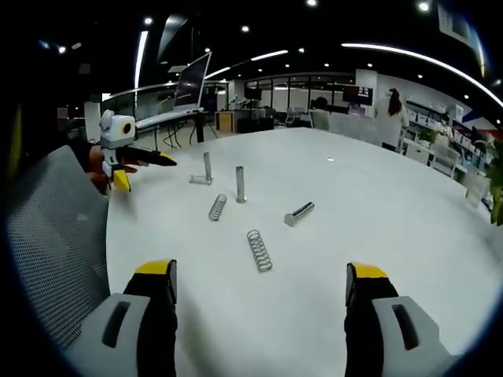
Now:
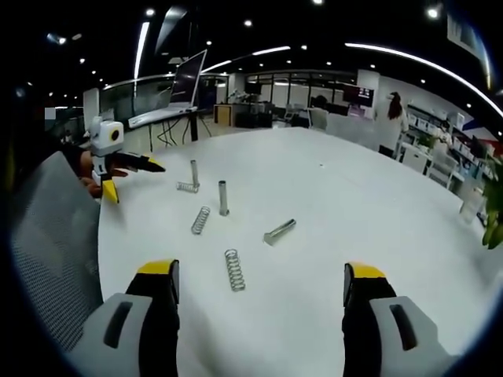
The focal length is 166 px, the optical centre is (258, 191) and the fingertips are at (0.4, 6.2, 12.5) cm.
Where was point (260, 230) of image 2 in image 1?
[280, 212]
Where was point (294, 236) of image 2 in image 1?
[312, 218]
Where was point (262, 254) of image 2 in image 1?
[284, 234]
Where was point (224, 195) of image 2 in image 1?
[241, 181]
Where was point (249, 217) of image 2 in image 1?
[267, 203]
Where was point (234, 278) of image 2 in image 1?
[259, 258]
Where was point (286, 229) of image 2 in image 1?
[305, 211]
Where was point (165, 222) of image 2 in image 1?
[179, 212]
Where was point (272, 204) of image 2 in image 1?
[287, 191]
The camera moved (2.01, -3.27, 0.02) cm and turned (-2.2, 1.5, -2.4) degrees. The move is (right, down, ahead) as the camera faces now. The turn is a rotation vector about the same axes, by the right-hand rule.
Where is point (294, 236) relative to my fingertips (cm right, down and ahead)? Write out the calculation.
In image 1: (312, 218)
Lens distortion: small
With the camera's turn undone = (312, 218) rotated by (2.2, -1.5, 2.4) degrees = (306, 213)
Parallax in y = 213 − 236 = -23 px
Pixels from centre = 213 − 191 = 22 px
Depth = (focal length × move down − pixels from centre × move ahead) ÷ parallax = (166 × (-3.27) − 22 × 0.02) ÷ (-23) = (-542.82 − 0.44) ÷ (-23) = -543.26 ÷ (-23) = 23.6 cm
Right of the camera ≈ 5.4 cm
Down from the camera ≈ 6.6 cm
Offset = (right, down, depth) − fingertips = (5.4, 6.6, 23.6) − (0.4, 6.2, 12.5) = (5.0, 0.4, 11.1) cm
Between the fingers? no
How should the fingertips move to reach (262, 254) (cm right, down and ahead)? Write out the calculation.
In image 1: (284, 234)
Lens distortion: small
With the camera's turn undone = (284, 234) rotated by (2.2, -1.5, 2.4) degrees = (278, 228)
Parallax in y = 228 − 254 = -26 px
Pixels from centre = 228 − 191 = 37 px
Depth = (focal length × move down − pixels from centre × move ahead) ÷ parallax = (166 × (-3.27) − 37 × 0.02) ÷ (-26) = (-542.82 − 0.74) ÷ (-26) = -543.56 ÷ (-26) = 20.9 cm
Right of the camera ≈ 0.6 cm
Down from the camera ≈ 8.3 cm
Offset = (right, down, depth) − fingertips = (0.6, 8.3, 20.9) − (0.4, 6.2, 12.5) = (0.2, 2.1, 8.4) cm
Between the fingers? no
